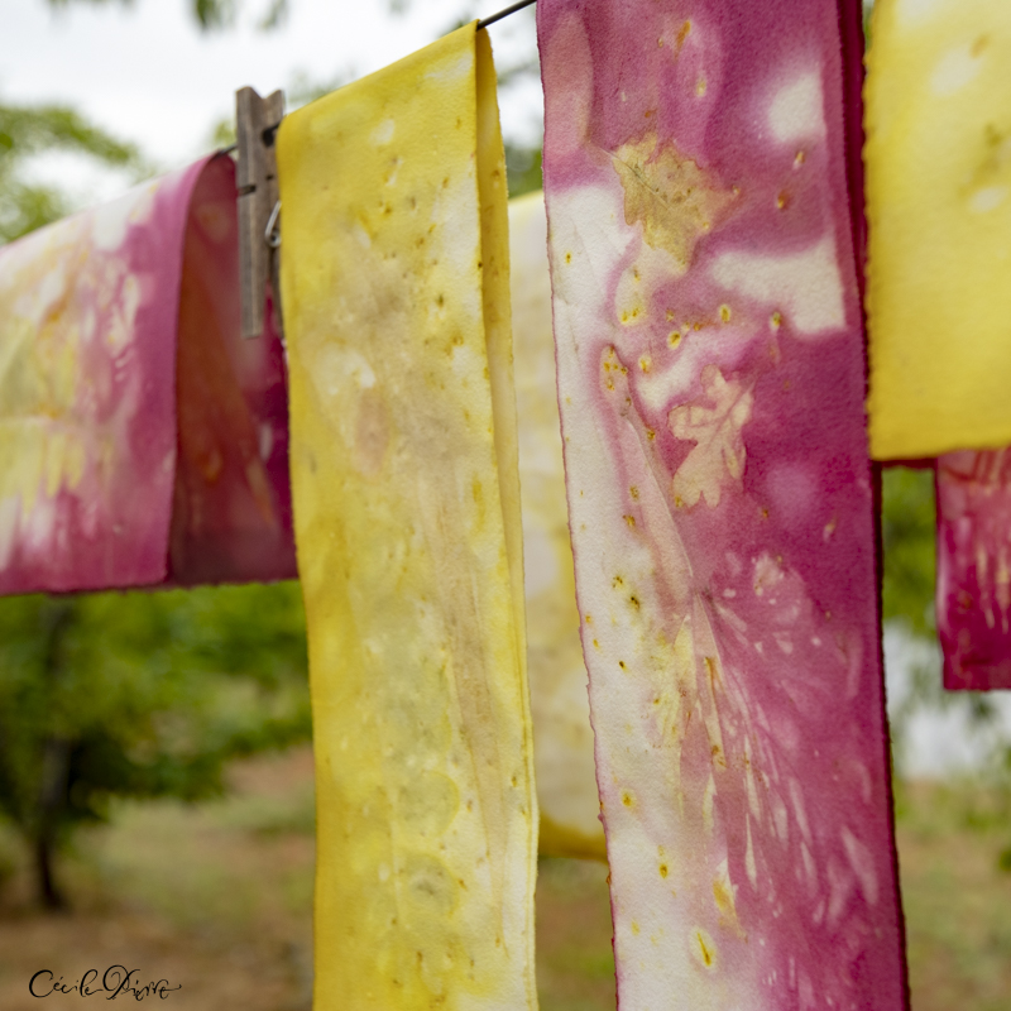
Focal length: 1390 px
Report the point-to-point distance between the wooden clothespin near <258, 204> and the pink dyed fabric near <228, 412>. Use cm. Answer in JSON.
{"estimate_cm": 6.5}
What is the longest dimension of the wooden clothespin near <258, 204>? Use cm. Answer in JSON.
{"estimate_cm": 7.2}
gripper aperture needed for the wooden clothespin near <258, 204>? Use cm. Answer in JSON.
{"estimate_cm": 1.1}
